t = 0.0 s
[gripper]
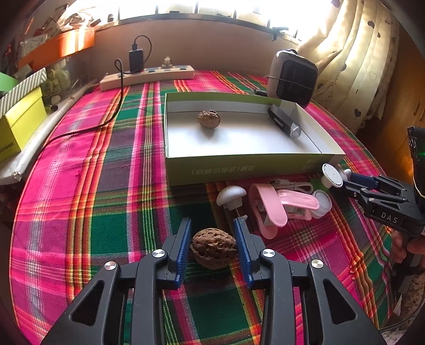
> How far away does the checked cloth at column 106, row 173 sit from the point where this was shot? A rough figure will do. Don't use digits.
fifteen centimetres
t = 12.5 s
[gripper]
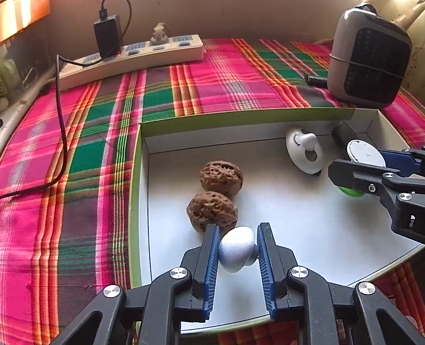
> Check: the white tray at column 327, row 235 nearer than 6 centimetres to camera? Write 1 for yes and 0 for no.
0
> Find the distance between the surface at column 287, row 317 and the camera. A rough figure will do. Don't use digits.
six centimetres
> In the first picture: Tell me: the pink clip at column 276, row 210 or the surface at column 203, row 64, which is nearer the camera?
the pink clip at column 276, row 210
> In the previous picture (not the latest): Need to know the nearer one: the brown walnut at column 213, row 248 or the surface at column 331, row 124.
the brown walnut at column 213, row 248
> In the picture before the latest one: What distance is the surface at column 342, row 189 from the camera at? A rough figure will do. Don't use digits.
sixteen centimetres
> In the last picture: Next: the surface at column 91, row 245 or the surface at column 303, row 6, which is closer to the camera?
the surface at column 91, row 245
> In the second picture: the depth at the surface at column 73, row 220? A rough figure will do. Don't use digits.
fifteen centimetres
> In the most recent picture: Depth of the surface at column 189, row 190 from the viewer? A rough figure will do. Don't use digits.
sixteen centimetres
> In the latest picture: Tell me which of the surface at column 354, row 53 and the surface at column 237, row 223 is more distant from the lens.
the surface at column 354, row 53
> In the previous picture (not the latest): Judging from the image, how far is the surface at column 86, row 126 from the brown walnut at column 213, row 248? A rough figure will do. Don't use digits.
twenty-six centimetres
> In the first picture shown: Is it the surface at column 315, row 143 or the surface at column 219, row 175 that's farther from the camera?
the surface at column 315, row 143
